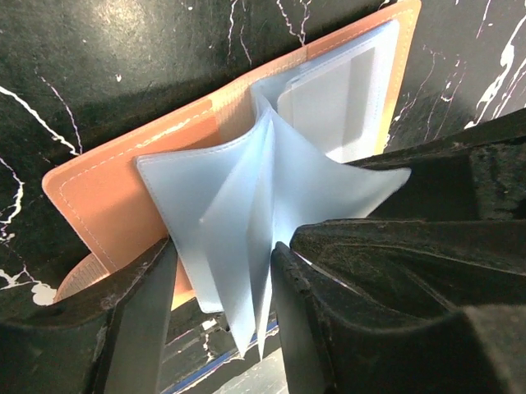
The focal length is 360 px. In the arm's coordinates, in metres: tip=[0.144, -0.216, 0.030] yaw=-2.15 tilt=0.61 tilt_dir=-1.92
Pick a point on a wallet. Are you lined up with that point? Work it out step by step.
Wallet: pixel (330, 84)
Where the gripper would land, going straight down: (212, 233)
Error right in the image ≈ 0.057 m
Error up in the image ≈ 0.053 m
Image right, in the arm's axes = (cos(yaw), sin(yaw)) = (cos(-2.15), sin(-2.15)) = (-0.547, -0.837)
Image up, in the arm's axes = (-sin(yaw), cos(yaw)) = (0.837, -0.547)
Move = error right × image right + error up × image up = 0.057 × (-0.547, -0.837) + 0.053 × (0.837, -0.547) = (0.013, -0.077) m
Target = tip + move = (0.144, -0.216) + (0.013, -0.077) = (0.157, -0.293) m
Distance to move = √(0.013² + (-0.077)²) = 0.078 m
Lined up (within 0.02 m)? 0.078 ≥ 0.02, so no
